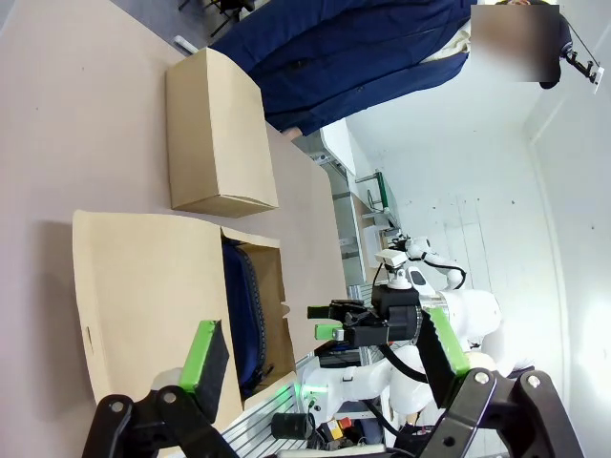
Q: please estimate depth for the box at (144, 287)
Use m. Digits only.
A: 0.312
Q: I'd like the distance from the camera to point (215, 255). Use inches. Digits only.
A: 16.4
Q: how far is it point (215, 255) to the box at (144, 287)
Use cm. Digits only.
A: 11.8
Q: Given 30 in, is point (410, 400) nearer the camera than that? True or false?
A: False
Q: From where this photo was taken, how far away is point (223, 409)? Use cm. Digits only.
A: 36.2
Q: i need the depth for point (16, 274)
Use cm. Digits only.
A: 24.1
